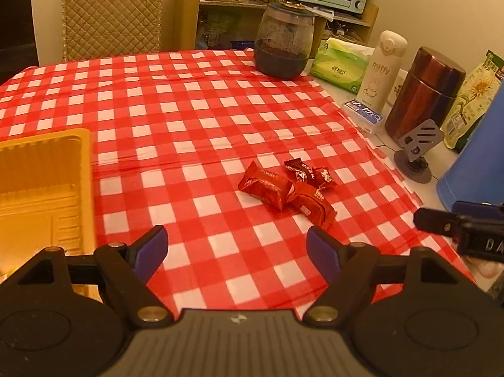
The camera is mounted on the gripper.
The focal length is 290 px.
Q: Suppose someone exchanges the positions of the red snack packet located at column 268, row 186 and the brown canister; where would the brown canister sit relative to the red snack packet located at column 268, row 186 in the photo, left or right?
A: left
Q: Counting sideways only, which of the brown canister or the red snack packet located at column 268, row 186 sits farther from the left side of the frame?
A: the brown canister
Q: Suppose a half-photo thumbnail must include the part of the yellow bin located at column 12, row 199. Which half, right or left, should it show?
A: left
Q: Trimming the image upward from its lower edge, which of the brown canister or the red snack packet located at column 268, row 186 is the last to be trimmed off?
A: the brown canister
